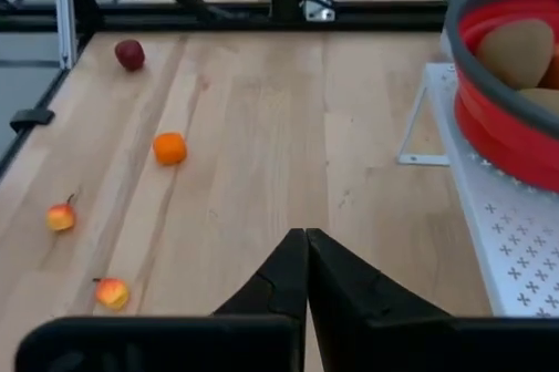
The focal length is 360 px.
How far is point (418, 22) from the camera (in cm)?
61.8
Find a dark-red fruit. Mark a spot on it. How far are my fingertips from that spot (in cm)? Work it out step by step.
Where the fingertips would meet: pixel (303, 242), depth ≈ 10.9 cm
Dark-red fruit: pixel (127, 50), depth ≈ 56.8 cm
Forward = object depth − fingertip depth = 56.8 − 10.9 = 45.9 cm
Right of the fingertips ≈ -23.6 cm
Down from the fingertips ≈ -22.7 cm
Straight-line distance = √(forward² + right² + down²) = √(45.9² + (-23.6)² + (-22.7)²) = 56.4 cm
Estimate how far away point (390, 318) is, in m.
0.06
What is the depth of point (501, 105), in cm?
20.4
